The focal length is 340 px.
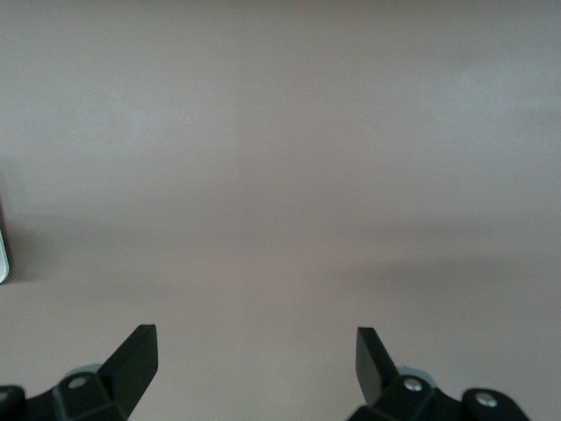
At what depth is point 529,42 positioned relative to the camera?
20.52 inches

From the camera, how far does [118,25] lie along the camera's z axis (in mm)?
521

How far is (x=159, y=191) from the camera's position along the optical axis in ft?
1.850

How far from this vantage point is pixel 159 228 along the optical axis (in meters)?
0.574

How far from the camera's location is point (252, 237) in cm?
57.5

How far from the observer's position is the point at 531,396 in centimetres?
62.1

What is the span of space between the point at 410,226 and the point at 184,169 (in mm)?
389

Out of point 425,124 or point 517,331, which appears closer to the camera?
point 425,124

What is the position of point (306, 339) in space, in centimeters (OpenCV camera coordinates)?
(4.2, 22.9, 60.6)

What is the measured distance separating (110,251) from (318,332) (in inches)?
15.35

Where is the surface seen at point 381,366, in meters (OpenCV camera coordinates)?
(0.034, 0.053, 0.116)

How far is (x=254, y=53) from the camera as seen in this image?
20.74 inches

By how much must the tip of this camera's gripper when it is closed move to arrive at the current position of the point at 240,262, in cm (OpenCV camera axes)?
(-6.1, 2.7, 41.9)

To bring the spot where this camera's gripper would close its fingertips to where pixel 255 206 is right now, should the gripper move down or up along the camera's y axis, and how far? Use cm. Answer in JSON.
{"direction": "up", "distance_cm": 6.9}

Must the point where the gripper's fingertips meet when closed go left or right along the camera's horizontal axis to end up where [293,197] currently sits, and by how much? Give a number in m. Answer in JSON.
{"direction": "right", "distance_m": 0.028}

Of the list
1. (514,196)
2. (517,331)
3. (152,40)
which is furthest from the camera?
(517,331)

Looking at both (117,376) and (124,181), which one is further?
(124,181)

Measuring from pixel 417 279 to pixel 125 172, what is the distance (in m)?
0.527

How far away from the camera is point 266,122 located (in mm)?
544

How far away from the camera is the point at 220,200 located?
1.855 feet

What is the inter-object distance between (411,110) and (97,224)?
0.553 m

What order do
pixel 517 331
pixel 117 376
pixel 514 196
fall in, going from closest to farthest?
pixel 117 376 < pixel 514 196 < pixel 517 331

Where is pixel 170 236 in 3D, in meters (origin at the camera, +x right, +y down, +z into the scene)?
(-0.191, 0.042, 0.577)

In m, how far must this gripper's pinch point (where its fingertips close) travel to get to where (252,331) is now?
0.468

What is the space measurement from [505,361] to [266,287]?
455 millimetres

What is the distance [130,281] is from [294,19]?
510mm
